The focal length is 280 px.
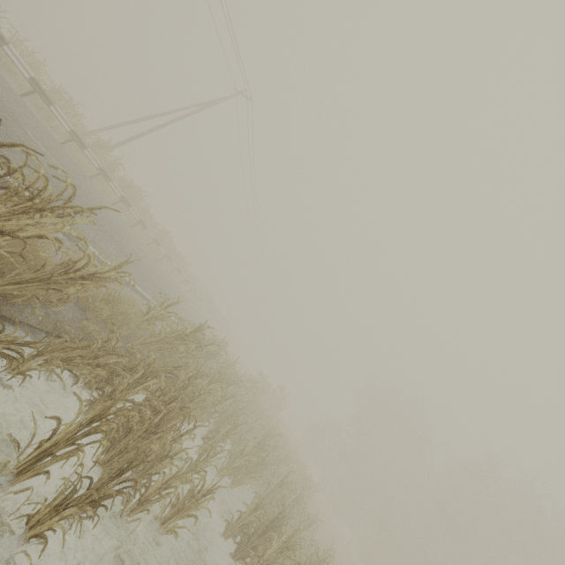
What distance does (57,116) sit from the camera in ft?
38.0

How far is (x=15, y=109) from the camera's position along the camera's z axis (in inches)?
335

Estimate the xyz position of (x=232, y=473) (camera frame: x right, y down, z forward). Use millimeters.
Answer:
(-1717, 6581, 9727)

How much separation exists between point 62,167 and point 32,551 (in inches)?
422

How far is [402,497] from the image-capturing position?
29.6 m

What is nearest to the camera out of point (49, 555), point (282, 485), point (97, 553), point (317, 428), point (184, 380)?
point (49, 555)

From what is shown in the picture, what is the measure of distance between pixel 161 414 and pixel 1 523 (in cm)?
202

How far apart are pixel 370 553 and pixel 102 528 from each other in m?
32.3

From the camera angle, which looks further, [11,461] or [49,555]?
[49,555]

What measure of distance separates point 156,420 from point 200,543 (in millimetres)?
3761

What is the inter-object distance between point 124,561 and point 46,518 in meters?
2.26

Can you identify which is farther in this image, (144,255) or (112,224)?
(144,255)

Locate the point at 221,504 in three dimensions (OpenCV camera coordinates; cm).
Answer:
(-179, 647, 823)

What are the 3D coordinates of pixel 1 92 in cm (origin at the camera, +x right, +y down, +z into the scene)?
(-816, -552, 820)

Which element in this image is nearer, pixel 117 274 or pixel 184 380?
pixel 117 274

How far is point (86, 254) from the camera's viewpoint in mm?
4008

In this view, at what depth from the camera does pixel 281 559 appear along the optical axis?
19.9 ft

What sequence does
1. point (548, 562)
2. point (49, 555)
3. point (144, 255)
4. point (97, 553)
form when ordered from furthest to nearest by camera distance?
1. point (548, 562)
2. point (144, 255)
3. point (97, 553)
4. point (49, 555)

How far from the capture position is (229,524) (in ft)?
23.0

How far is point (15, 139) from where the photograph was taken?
283 inches

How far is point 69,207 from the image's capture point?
11.0 ft

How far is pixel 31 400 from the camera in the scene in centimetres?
455

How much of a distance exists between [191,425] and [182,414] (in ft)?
17.4
